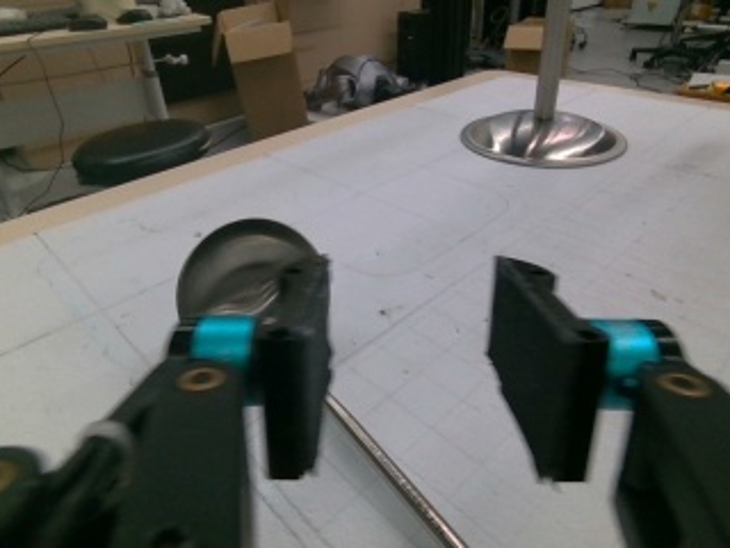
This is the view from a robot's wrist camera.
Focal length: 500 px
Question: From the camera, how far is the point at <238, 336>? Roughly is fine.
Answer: 8 cm.

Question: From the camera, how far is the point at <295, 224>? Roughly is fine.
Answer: 35 cm.

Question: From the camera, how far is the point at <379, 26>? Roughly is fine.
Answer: 319 cm.

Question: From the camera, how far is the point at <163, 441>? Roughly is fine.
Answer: 6 cm.

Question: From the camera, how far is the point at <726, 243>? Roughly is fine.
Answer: 31 cm.

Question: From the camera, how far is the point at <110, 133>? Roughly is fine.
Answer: 120 cm.

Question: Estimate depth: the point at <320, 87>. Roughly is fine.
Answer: 266 cm.

